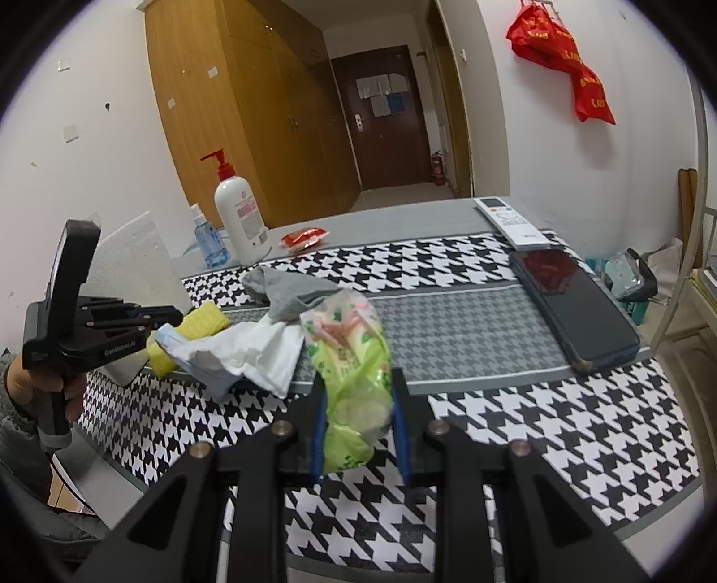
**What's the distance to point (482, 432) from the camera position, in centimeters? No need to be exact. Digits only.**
14

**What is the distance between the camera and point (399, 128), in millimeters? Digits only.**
3099

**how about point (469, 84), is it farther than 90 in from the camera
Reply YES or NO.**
NO

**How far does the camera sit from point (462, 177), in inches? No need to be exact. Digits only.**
94

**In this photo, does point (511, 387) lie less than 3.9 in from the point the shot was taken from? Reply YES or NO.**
NO

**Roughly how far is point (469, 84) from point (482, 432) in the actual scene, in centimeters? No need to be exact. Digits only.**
185

